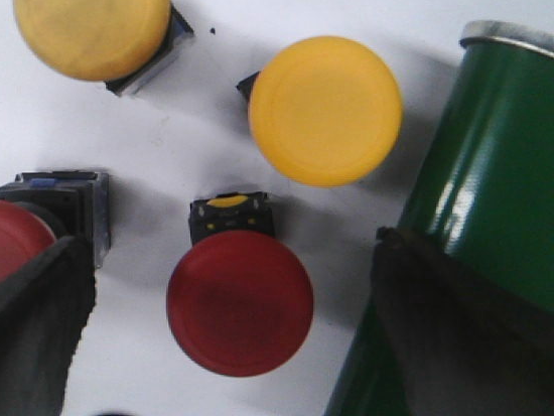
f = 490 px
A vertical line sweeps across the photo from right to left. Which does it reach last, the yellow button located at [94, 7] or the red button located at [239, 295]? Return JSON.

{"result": "the yellow button"}

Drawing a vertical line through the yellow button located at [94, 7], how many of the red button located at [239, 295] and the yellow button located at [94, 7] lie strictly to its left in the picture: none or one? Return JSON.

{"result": "none"}

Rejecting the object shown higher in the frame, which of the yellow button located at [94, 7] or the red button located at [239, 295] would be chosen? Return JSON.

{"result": "the red button"}

